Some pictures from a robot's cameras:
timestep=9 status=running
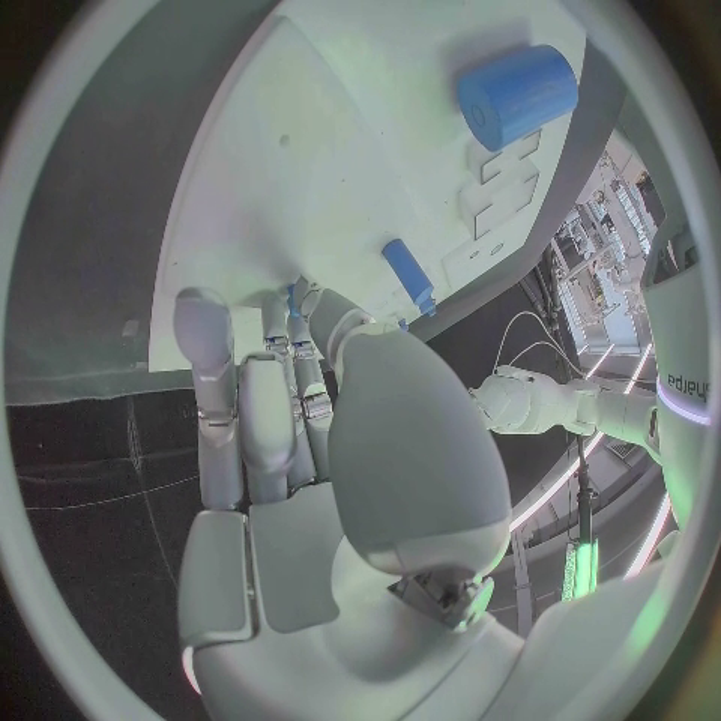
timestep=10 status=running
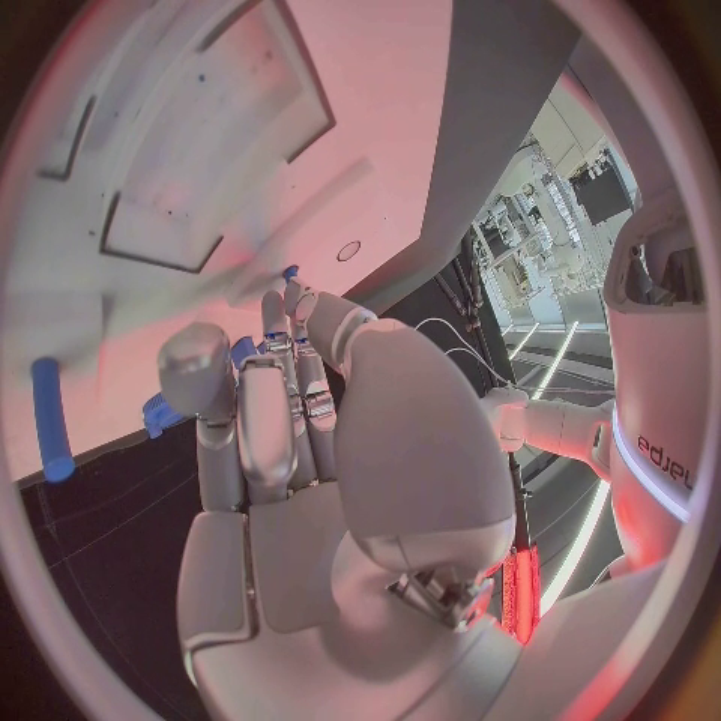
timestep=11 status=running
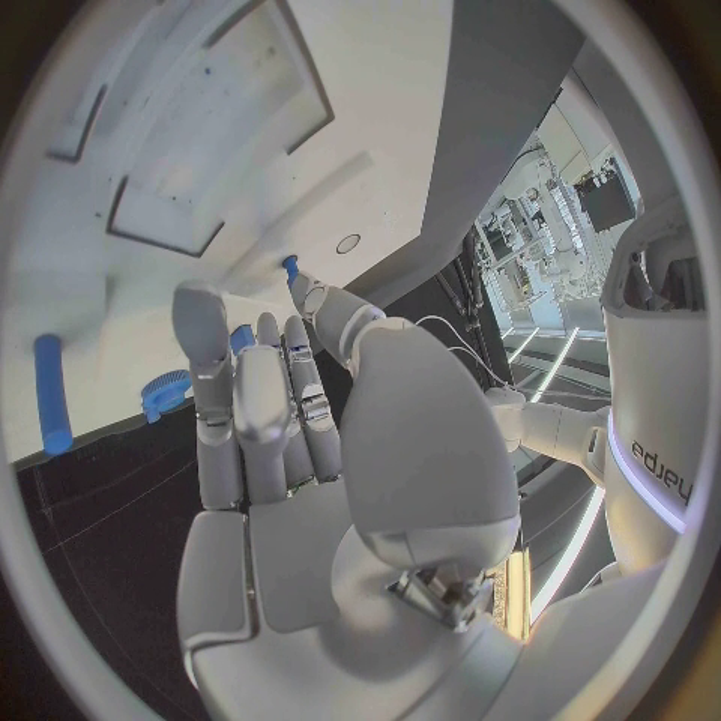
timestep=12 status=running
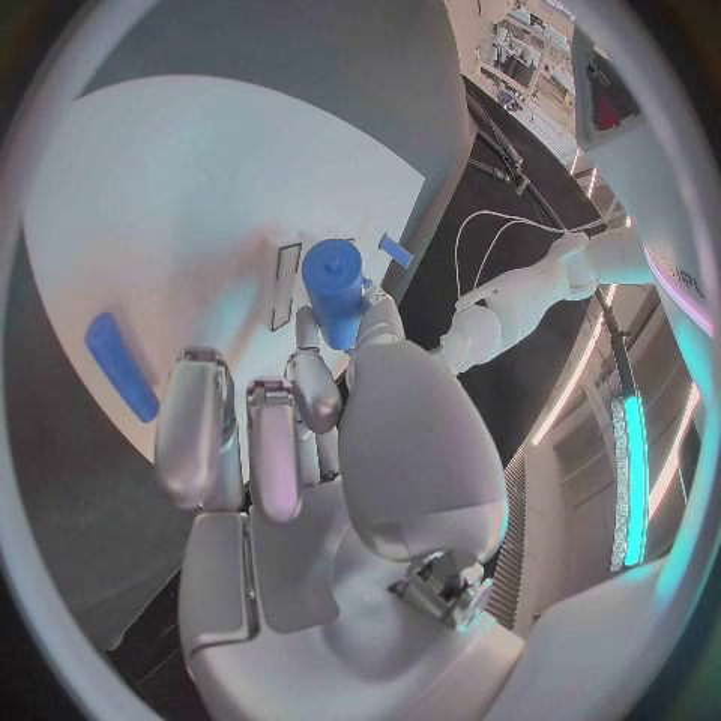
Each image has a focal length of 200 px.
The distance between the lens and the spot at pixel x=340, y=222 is 155 millimeters.
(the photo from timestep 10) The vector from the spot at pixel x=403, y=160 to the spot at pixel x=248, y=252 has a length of 99 millimeters.
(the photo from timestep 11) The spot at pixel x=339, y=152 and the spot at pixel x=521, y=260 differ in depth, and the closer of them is the spot at pixel x=339, y=152.
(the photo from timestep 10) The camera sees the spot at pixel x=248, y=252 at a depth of 94 millimeters.
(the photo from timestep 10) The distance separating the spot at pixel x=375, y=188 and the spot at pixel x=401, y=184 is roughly 24 millimeters.
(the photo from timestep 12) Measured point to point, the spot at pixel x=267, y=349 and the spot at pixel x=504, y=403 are 1239 millimeters apart.
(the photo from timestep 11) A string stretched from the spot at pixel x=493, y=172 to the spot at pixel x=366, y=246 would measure 171 millimeters.
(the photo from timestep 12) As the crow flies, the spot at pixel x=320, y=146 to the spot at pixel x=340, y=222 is 63 millimeters.
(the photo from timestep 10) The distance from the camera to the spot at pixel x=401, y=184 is 119 millimeters.
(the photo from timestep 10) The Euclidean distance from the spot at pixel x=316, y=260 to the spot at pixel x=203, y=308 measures 82 millimeters.
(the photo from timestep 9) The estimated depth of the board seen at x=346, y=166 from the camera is 80 millimeters.
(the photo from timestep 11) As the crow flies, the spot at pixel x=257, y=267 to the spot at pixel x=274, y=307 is 69 millimeters.
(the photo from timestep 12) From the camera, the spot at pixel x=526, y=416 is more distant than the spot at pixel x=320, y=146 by 832 millimeters.
